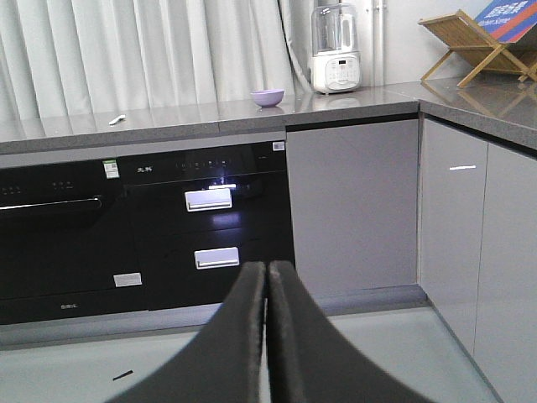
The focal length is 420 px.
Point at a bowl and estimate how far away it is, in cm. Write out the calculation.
Pixel: (267, 98)
Opposite edges: (253, 100), (283, 97)
Span in the image = √((283 - 253)² + (100 - 97)²) = 30 px
True span ≈ 11.7 cm
Depth = focal length · true span / span in the image = 420 · 11.7 / 30 = 163.8 cm
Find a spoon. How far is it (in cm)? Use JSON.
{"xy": [116, 120], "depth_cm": 163.4}
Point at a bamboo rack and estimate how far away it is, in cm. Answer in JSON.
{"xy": [470, 43], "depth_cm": 165.5}
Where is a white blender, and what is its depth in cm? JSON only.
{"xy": [335, 50], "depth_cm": 184.0}
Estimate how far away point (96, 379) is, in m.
1.49
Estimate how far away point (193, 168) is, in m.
1.49
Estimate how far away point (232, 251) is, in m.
1.60
